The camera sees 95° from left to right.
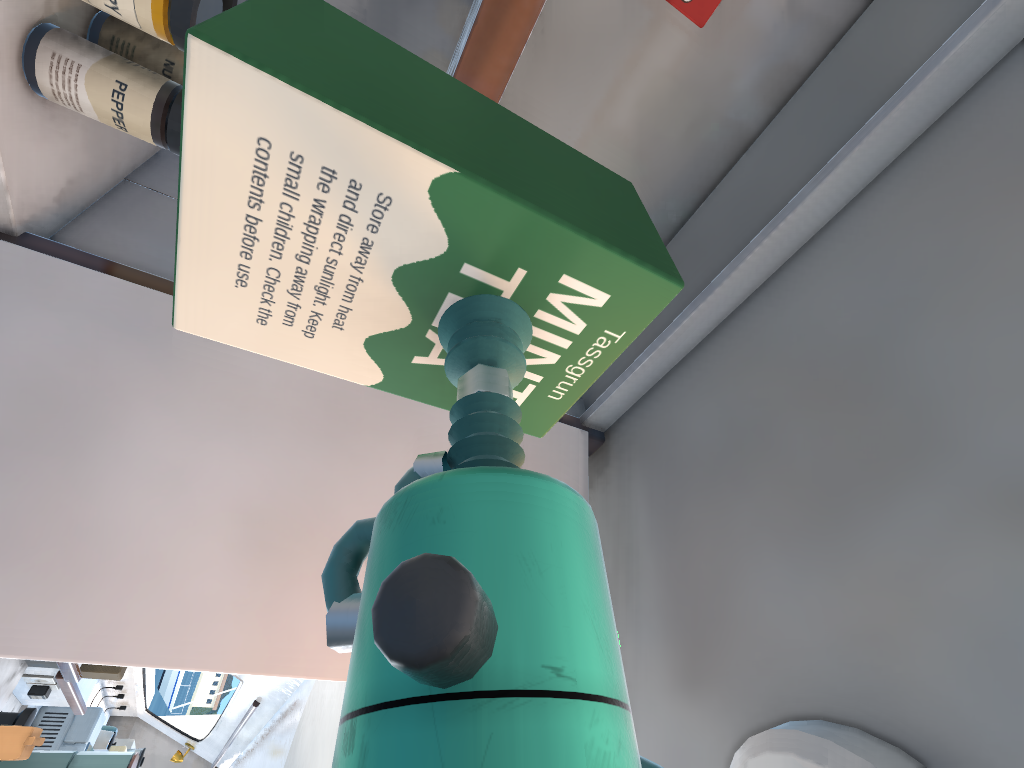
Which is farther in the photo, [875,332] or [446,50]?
[446,50]

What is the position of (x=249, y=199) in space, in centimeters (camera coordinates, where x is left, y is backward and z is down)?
(5.3, -9.5, -3.7)

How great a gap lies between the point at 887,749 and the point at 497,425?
28.8 cm

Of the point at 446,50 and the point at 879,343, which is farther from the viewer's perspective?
the point at 446,50

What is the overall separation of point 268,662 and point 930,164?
1.665 feet

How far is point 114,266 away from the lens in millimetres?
351

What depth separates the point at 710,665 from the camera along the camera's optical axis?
1.087 feet

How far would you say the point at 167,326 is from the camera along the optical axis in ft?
1.091

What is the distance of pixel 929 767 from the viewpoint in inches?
8.69

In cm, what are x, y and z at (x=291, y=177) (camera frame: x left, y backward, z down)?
(4.3, -9.3, -4.1)

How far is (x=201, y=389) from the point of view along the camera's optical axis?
32.6 centimetres

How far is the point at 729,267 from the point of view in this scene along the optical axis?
0.378 metres

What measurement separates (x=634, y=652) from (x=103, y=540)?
384mm

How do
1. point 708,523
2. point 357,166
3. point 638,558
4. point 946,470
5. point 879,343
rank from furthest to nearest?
1. point 638,558
2. point 708,523
3. point 879,343
4. point 946,470
5. point 357,166

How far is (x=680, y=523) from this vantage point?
0.389 metres

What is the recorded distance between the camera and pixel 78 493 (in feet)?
0.893

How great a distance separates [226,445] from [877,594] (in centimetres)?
40.5

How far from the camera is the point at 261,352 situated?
0.125 m

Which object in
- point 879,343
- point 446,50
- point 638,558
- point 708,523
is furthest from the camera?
point 446,50

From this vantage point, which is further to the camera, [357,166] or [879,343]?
[879,343]

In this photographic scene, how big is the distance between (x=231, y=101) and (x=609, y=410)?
1.443 feet

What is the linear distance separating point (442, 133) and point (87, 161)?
17.46 inches

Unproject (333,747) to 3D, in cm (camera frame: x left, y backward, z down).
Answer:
(42.1, -111.0, 85.8)
